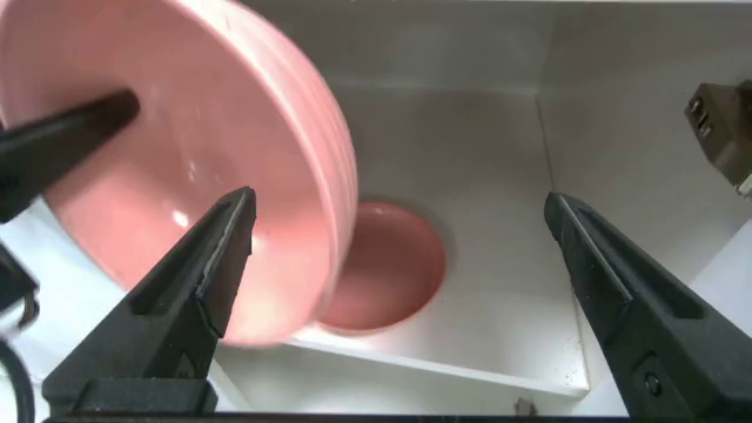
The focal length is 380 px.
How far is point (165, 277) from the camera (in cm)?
8.4
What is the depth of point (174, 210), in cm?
19.6
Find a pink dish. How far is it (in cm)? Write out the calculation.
Pixel: (395, 263)
Edge pixels: (370, 333), (411, 211)
Size in pixels = √((411 - 370)² + (333 - 211)²) = 129 px
Physical size ≈ 13.9 cm
Depth = focal length × physical size / size in pixels = 380 × 13.9 / 129 = 40.9 cm
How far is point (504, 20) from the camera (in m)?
0.583
